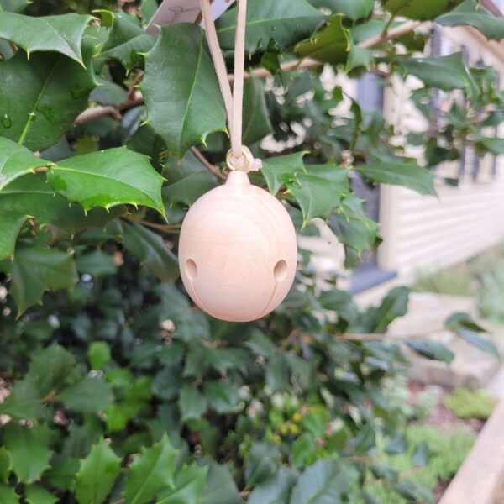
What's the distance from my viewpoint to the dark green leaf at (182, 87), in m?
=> 0.362
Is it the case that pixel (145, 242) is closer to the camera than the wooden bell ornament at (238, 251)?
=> no
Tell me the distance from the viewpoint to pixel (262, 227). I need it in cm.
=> 35.4
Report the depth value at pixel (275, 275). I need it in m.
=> 0.368
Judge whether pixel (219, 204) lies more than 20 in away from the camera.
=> no
